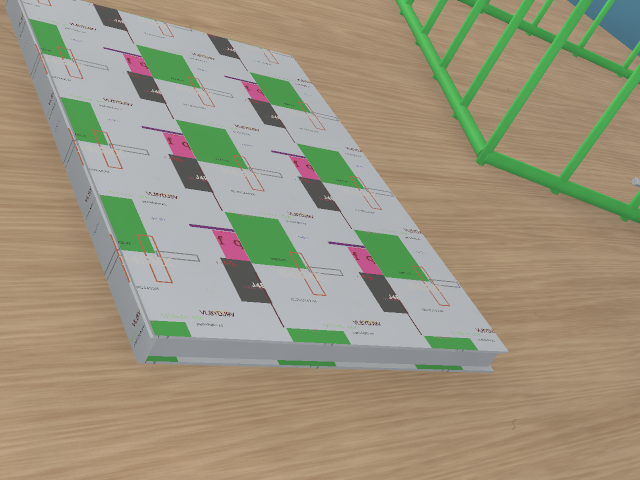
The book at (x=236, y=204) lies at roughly 321mm from the camera.
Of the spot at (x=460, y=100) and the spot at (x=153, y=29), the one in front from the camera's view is the spot at (x=153, y=29).
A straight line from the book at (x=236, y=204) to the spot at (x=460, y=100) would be 245mm long.
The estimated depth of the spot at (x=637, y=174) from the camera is 608mm.
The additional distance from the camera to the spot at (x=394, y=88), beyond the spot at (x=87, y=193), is 230mm.
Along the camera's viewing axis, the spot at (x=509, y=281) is 397mm out.
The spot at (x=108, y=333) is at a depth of 256mm.
